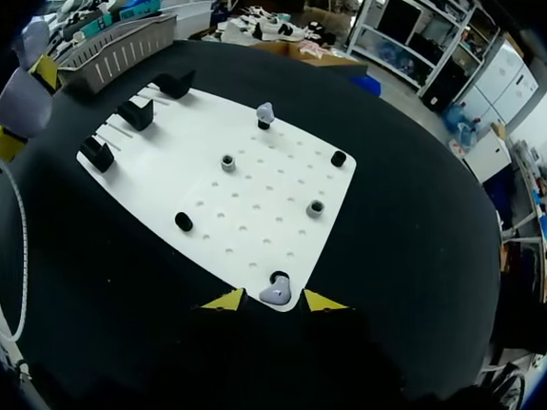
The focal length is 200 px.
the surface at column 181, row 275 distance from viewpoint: 134 mm
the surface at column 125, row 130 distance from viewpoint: 176 mm
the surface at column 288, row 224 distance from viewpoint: 153 mm
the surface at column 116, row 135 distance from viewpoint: 172 mm
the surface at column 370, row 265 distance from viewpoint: 153 mm
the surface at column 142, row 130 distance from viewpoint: 174 mm
